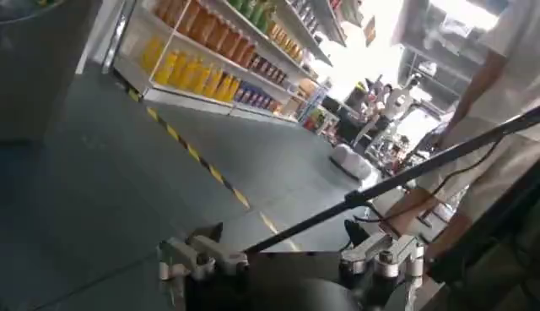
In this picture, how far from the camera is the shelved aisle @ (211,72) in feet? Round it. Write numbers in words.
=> seven feet
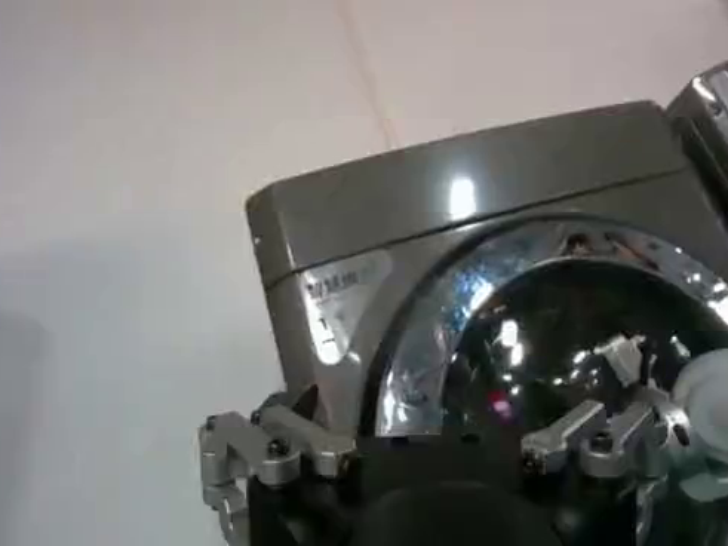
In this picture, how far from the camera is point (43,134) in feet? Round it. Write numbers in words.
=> five feet
